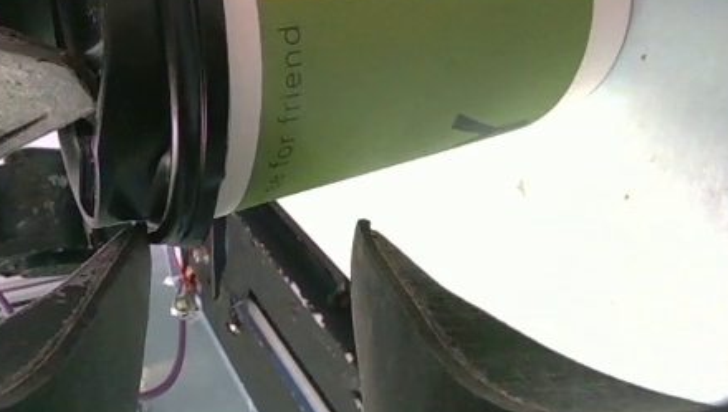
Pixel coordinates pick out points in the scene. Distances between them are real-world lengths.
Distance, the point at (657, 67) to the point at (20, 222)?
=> 41.6 cm
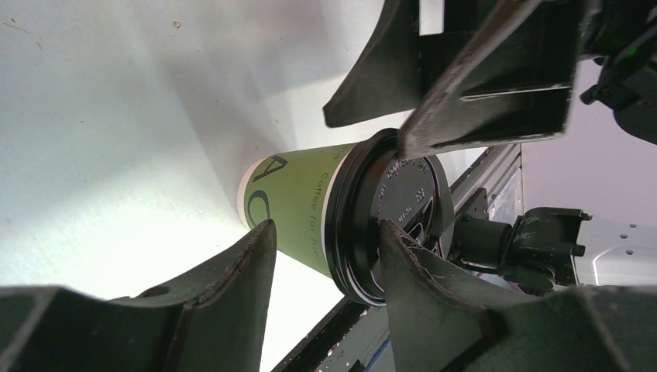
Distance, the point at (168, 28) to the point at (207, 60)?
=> 2.6 cm
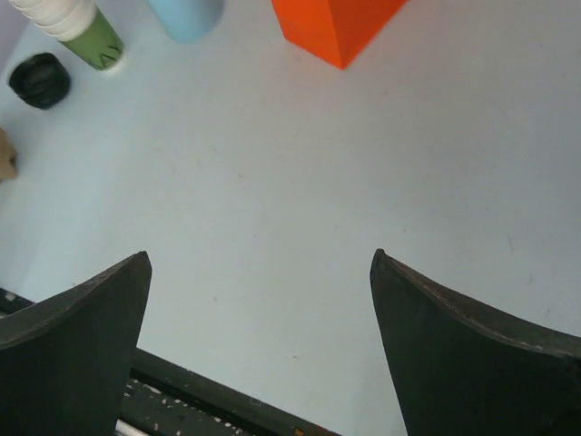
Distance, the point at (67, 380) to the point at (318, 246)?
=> 38.7 cm
